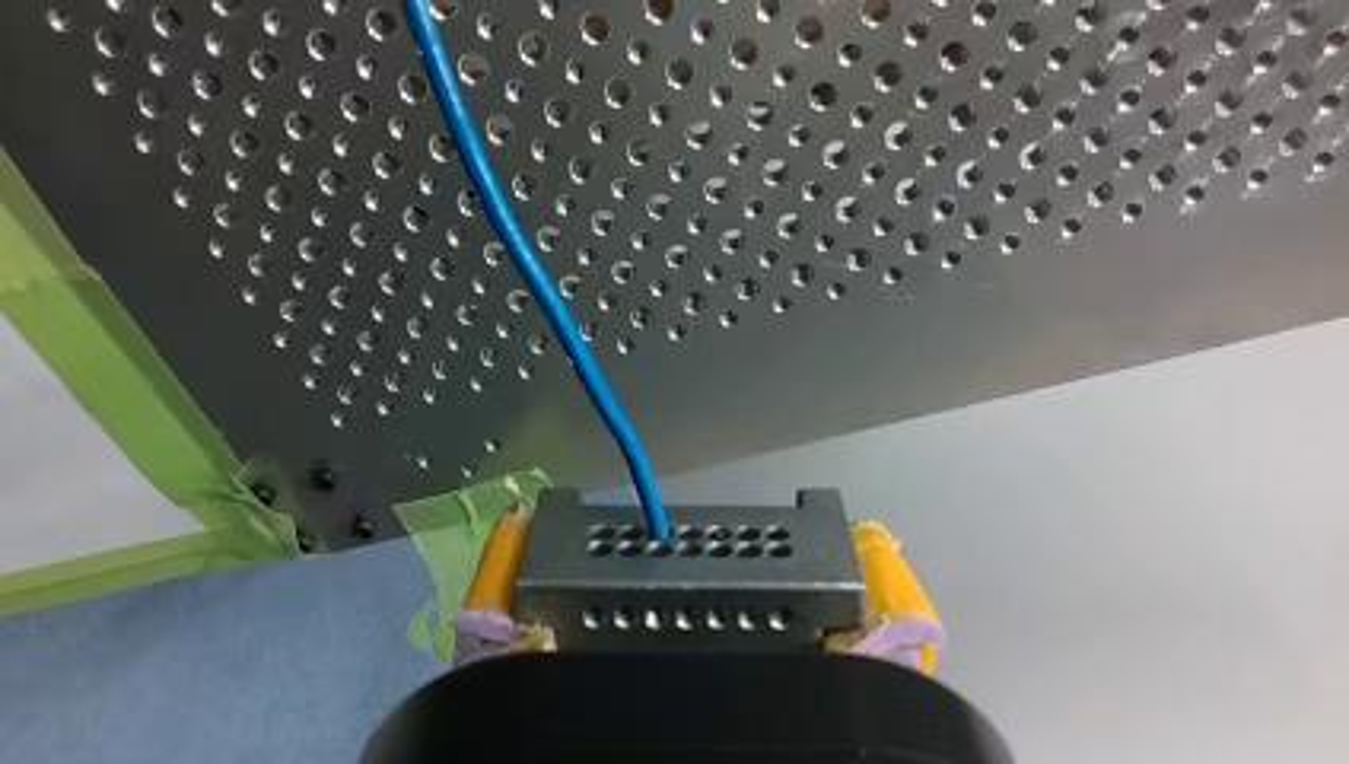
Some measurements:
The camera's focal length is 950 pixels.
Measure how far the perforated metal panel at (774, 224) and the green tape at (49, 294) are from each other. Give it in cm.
~25.4 cm

